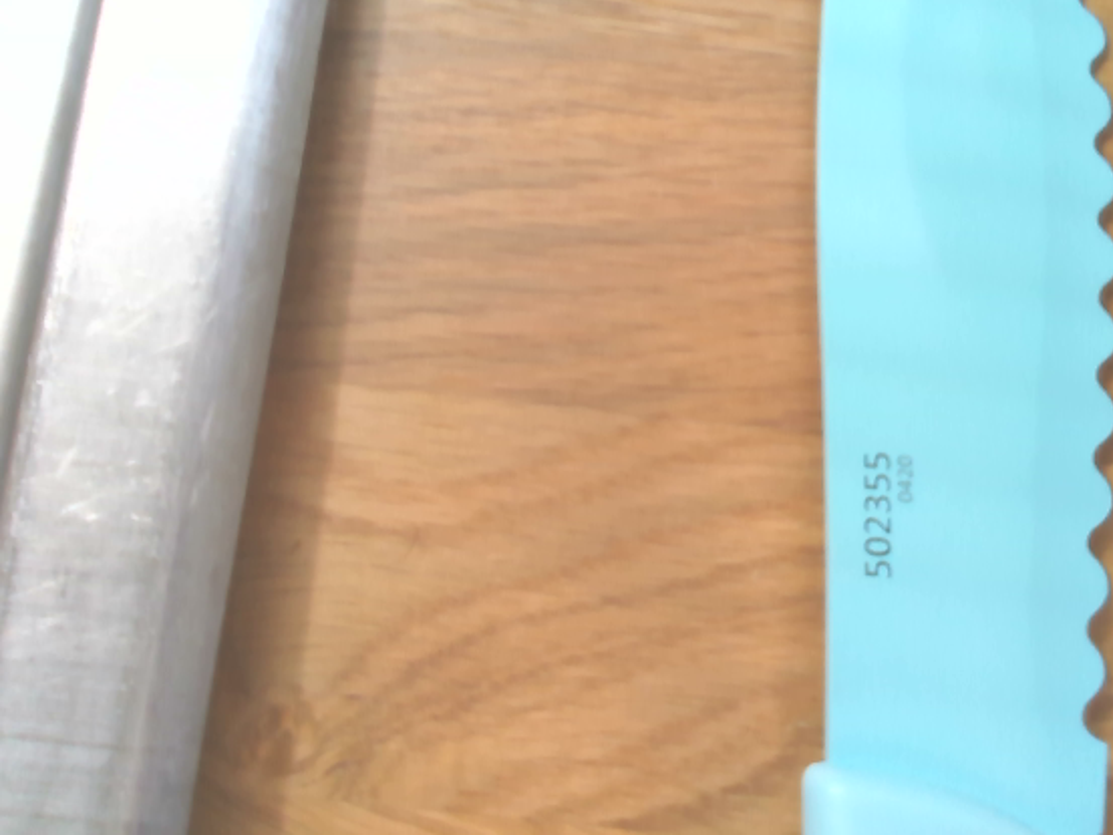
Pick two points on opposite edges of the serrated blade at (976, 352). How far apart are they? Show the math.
Real size ≈ 3.5 cm
Edge pixels: (824, 349), (1108, 355)
Size in pixels = √((1108 − 824)² + (355 − 349)²) = 284 px
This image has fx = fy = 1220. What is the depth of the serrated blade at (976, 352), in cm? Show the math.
Distance = focal length × real size / size in pixels = 1220 × 3.5 / 284 = 15.0 cm
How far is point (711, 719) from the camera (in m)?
0.145
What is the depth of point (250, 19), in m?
0.147
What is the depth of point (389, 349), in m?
0.151
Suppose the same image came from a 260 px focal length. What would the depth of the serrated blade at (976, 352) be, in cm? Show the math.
Distance = focal length × real size / size in pixels = 260 × 3.5 / 284 = 3.2 cm
